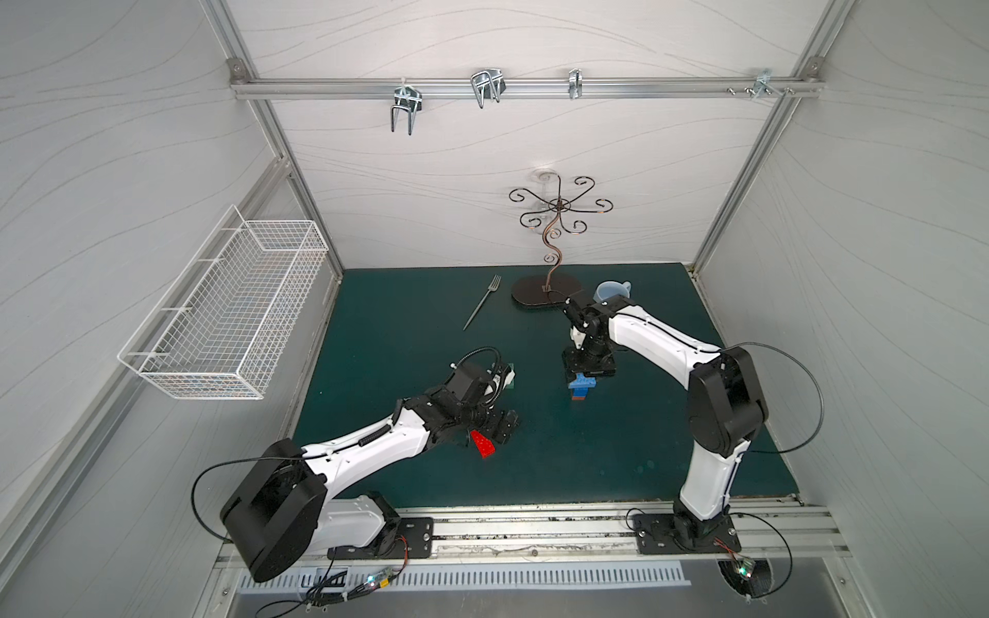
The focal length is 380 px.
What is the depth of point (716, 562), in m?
0.728
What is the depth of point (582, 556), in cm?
73.9
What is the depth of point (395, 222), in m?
1.137
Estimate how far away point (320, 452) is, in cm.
46.3
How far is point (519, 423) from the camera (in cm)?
75.6
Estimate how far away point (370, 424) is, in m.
0.535
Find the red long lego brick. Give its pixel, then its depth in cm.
(486, 447), 85.6 cm
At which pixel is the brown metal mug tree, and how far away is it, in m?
(539, 290), 1.169 m
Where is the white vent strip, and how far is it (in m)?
(528, 570), 0.722 m
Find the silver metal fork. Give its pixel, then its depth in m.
(496, 280), 1.190 m
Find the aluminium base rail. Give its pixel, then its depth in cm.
(776, 533), 68.0 cm
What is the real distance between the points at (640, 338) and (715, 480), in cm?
24.1
